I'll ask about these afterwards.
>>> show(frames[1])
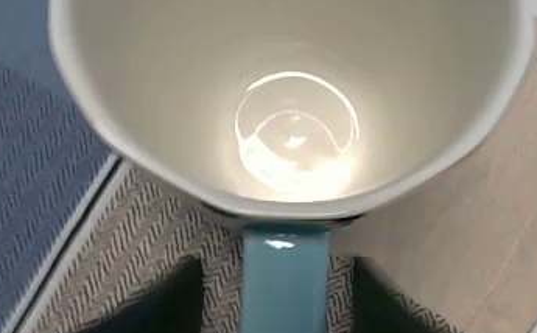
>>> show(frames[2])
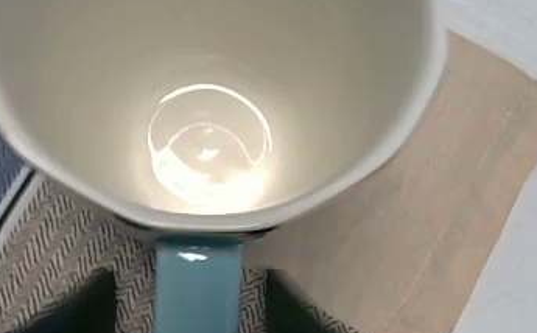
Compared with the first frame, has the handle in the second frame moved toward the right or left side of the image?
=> Left.
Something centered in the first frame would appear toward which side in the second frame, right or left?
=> Left.
